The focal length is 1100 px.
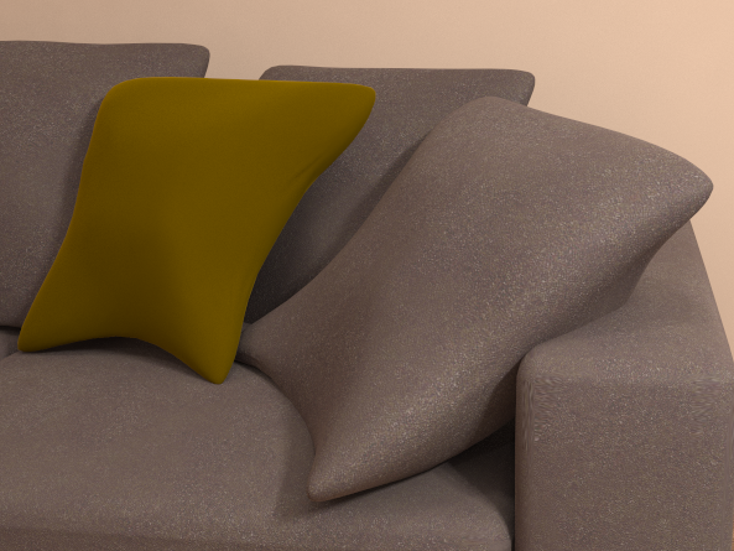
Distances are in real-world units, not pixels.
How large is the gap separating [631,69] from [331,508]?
1.55 m

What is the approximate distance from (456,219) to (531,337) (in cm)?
21

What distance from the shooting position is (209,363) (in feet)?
5.85

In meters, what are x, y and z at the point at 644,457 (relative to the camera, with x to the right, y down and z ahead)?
(0.32, 0.21, 1.26)

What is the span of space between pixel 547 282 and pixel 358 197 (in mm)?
732

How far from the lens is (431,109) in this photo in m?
1.99

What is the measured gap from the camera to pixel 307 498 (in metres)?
1.42

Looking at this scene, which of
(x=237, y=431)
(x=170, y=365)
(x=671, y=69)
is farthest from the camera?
(x=671, y=69)

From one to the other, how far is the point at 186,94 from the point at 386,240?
64 centimetres

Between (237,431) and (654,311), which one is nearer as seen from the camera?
(654,311)

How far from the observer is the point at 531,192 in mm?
1402

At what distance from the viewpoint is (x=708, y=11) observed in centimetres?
249

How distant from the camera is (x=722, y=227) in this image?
2.59 m

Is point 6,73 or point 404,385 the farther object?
point 6,73

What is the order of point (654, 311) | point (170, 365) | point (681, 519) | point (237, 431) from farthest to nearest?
1. point (170, 365)
2. point (237, 431)
3. point (654, 311)
4. point (681, 519)

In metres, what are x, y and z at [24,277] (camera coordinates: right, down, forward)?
(-0.66, 0.01, 2.18)

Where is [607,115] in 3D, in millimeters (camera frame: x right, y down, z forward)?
(570, -379, 2591)

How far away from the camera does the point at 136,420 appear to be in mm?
1659

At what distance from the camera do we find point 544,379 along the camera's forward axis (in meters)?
1.28

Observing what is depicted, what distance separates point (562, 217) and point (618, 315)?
0.63 feet

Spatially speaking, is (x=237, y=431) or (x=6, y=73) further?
(x=6, y=73)

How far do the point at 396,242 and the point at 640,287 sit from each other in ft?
1.20

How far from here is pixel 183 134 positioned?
1.90 meters
